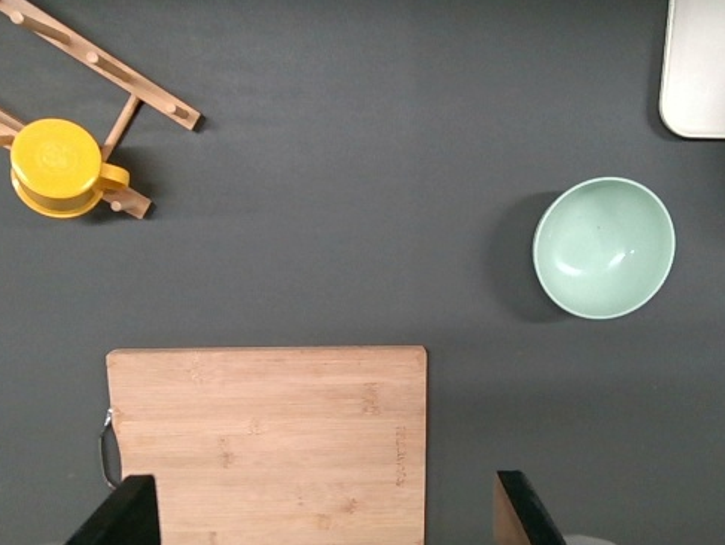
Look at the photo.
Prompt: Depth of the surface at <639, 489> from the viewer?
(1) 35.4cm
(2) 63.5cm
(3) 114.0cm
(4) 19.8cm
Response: (2)

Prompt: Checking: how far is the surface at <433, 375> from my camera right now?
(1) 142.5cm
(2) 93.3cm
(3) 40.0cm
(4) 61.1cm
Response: (4)

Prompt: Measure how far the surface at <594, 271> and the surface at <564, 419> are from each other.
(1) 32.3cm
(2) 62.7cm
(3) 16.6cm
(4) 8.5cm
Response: (3)

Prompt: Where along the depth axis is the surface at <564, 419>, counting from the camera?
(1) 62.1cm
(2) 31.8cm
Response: (1)

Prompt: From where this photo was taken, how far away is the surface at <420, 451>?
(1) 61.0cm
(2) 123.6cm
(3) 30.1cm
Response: (1)

